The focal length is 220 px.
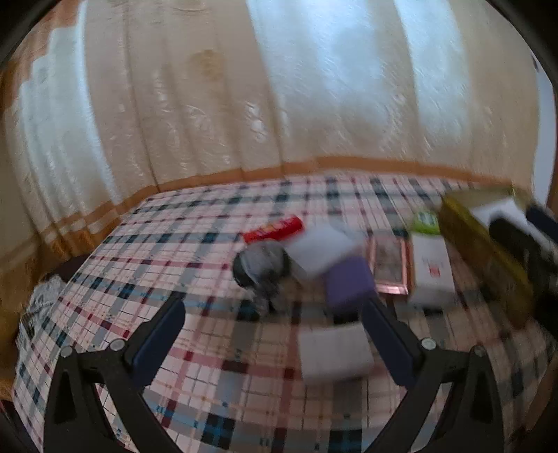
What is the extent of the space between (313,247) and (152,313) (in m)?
0.179

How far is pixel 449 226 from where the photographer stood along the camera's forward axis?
20.2cm

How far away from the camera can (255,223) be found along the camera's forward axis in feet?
0.972

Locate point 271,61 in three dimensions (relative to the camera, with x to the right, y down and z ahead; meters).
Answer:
(-0.002, -0.288, 0.260)

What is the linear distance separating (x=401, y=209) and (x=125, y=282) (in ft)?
1.318

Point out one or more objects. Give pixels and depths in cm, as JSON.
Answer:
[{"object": "purple box", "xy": [349, 282], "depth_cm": 15.7}, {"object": "small white box", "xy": [333, 352], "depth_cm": 11.8}]

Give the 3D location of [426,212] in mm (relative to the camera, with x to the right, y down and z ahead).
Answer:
(186, -31, 208)

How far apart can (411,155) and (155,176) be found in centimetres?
57.3

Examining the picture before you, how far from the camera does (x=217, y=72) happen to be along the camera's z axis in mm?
287

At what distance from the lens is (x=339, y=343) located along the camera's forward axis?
12.3cm

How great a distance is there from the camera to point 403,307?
154 mm

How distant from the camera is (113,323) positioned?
0.176m

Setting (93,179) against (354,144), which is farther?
(93,179)

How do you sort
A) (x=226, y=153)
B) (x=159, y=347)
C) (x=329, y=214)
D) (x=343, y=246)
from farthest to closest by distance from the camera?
(x=226, y=153)
(x=329, y=214)
(x=343, y=246)
(x=159, y=347)

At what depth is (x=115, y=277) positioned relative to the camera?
240 millimetres

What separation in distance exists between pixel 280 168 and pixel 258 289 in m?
0.297

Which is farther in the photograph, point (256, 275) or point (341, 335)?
point (256, 275)

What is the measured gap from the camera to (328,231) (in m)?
0.223
